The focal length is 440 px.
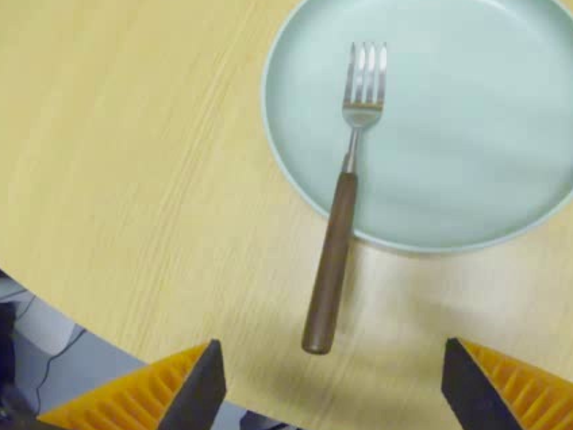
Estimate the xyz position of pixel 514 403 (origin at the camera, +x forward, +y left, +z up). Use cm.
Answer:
(9.7, -5.9, -6.2)

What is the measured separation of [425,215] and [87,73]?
0.29 metres

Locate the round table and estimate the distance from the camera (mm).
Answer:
[115, 68], 309 mm

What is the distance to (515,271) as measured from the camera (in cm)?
21.8

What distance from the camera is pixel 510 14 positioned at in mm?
228

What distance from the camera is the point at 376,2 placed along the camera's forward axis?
254 millimetres

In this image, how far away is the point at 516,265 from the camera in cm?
21.8

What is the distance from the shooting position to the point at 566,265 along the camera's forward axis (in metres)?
0.21

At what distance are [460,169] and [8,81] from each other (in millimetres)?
405

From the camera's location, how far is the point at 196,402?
0.390 feet

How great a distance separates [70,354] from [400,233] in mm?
1344

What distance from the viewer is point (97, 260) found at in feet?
0.93

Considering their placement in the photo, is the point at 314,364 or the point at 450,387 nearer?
the point at 450,387

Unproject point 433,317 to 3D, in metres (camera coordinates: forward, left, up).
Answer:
(0.226, -0.079, -0.067)

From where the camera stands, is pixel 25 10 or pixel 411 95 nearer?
pixel 411 95

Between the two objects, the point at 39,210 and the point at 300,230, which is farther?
the point at 39,210

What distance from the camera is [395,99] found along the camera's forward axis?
246 millimetres

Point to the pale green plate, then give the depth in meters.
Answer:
[496, 108], 0.228 meters

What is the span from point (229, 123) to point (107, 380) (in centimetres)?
122.0
